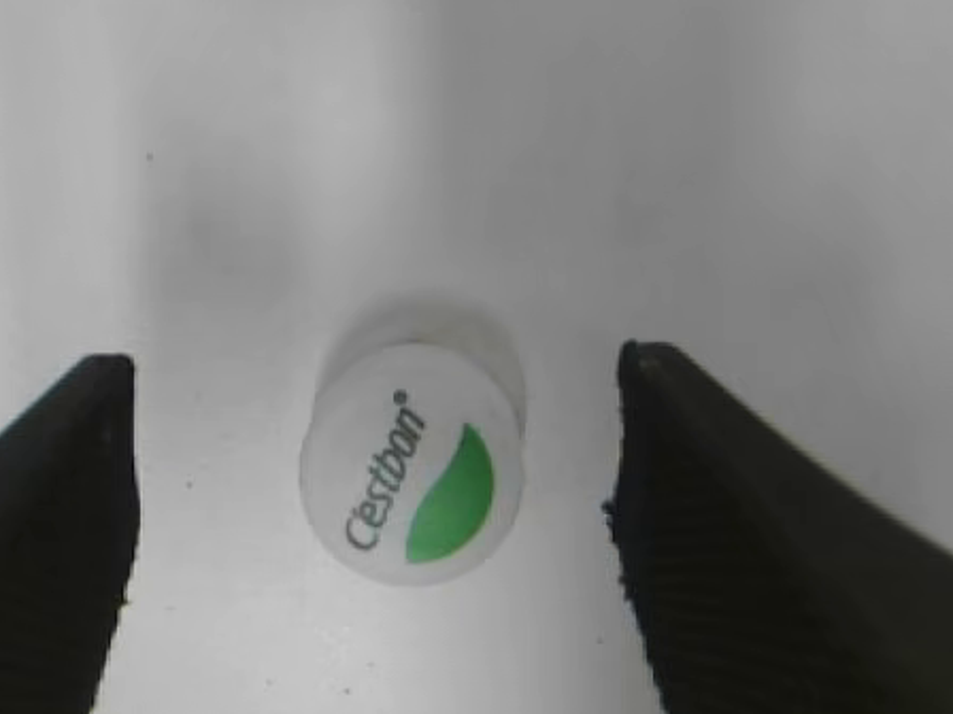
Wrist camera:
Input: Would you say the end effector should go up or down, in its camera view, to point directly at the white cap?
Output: That's a move down.
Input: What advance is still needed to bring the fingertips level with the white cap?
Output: That'd be 8 mm.
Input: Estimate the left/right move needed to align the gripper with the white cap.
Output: Looks like 5 mm to the right.
